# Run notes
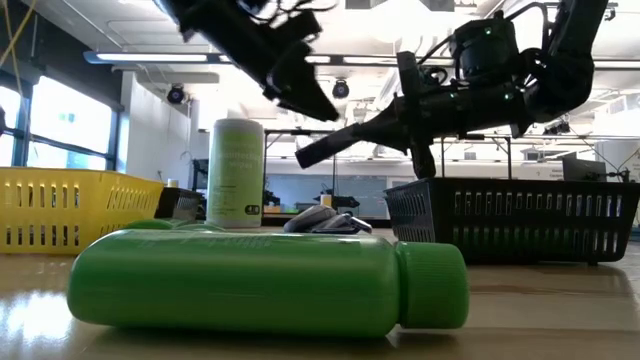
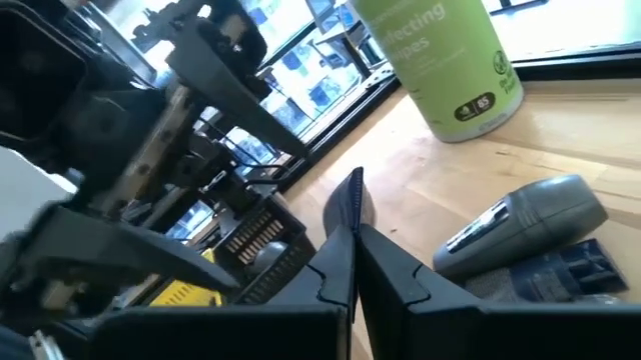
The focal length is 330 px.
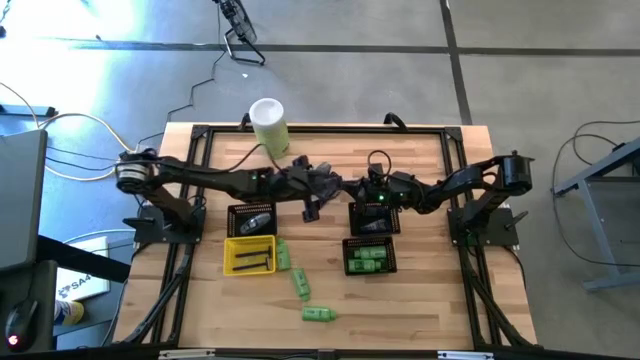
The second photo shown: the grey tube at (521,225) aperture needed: 4.0 cm.
